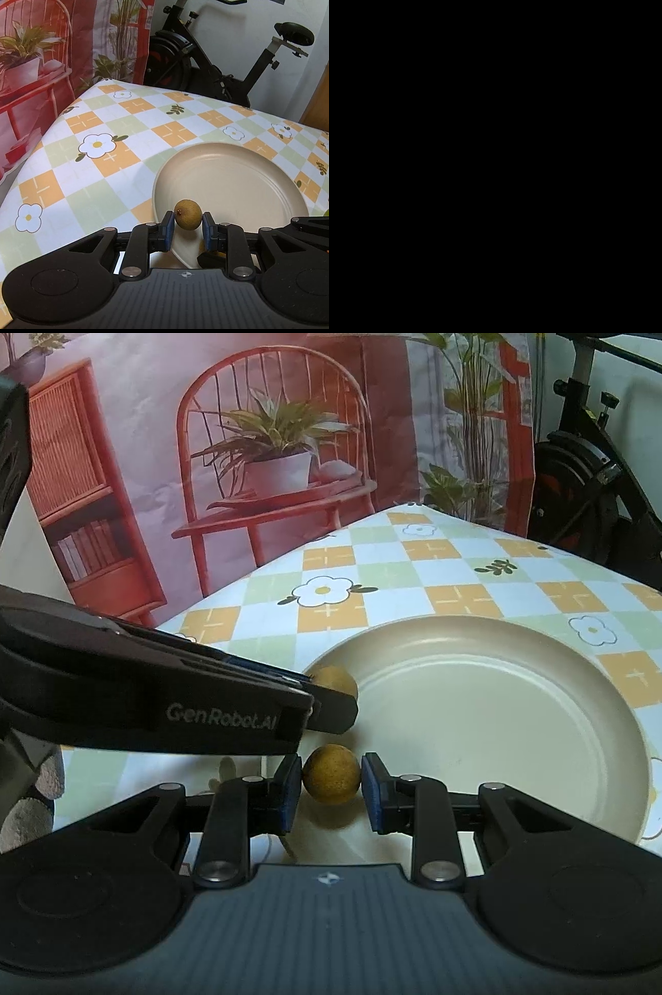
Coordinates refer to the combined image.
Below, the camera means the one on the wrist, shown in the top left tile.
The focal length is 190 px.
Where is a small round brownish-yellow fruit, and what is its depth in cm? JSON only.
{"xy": [187, 218], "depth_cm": 14.2}
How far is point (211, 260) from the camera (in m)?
0.15
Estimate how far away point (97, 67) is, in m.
0.69
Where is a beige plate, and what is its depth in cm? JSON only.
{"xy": [241, 182], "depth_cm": 25.0}
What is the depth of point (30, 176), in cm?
18.6
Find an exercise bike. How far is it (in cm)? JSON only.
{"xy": [207, 78], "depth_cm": 99.9}
